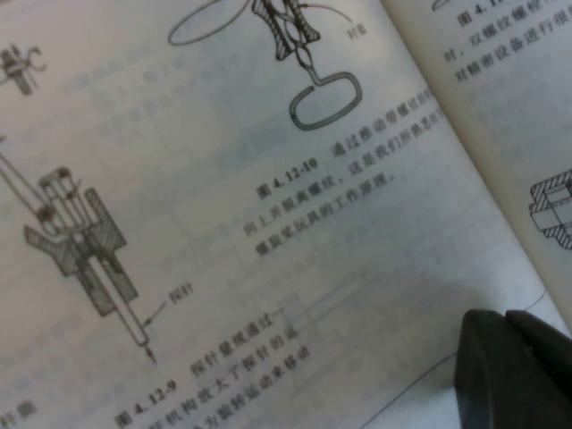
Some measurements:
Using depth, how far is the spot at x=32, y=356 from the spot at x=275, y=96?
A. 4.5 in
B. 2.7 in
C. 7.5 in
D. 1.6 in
B.
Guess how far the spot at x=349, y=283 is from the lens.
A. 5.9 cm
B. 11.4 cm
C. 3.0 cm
B.
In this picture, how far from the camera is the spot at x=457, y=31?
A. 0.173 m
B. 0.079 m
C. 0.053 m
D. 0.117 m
D.
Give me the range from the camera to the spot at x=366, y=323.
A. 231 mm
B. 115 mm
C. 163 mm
B.
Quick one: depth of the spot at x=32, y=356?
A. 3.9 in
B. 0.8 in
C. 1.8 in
A.
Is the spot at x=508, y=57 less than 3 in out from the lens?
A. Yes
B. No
B.
